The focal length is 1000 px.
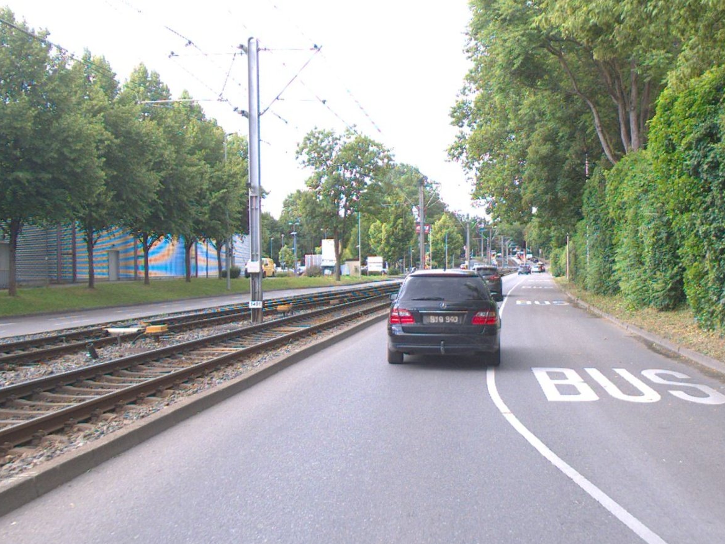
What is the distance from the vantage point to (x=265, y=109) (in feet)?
90.7

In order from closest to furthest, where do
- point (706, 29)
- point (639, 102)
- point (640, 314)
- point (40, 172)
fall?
point (706, 29), point (640, 314), point (639, 102), point (40, 172)

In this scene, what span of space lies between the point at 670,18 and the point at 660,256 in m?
16.8

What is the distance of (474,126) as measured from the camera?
68.5m

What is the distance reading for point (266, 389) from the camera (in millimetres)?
12512

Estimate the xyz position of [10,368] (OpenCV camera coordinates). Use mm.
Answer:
(-5379, 1409, 15787)

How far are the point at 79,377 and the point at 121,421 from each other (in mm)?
4544

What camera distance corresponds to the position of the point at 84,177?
47.2 metres

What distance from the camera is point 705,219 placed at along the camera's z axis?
60.6 feet

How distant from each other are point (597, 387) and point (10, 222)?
131 feet

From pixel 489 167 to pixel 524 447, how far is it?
174 ft

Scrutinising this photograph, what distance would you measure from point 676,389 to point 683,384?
22.9 inches

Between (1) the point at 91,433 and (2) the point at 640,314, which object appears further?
(2) the point at 640,314

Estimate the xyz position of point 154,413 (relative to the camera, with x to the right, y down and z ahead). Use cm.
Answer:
(-200, 130, 986)

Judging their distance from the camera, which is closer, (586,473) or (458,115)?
(586,473)

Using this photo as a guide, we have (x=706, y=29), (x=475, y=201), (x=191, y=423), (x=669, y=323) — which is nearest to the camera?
(x=191, y=423)

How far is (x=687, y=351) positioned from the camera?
17629 mm

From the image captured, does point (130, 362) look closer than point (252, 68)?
Yes

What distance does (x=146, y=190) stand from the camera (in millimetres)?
57958

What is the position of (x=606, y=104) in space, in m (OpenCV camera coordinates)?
(10.17, -6.68, 41.23)

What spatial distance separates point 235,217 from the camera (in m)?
75.8

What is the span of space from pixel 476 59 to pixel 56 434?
54.5m

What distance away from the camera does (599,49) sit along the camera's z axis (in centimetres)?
1189
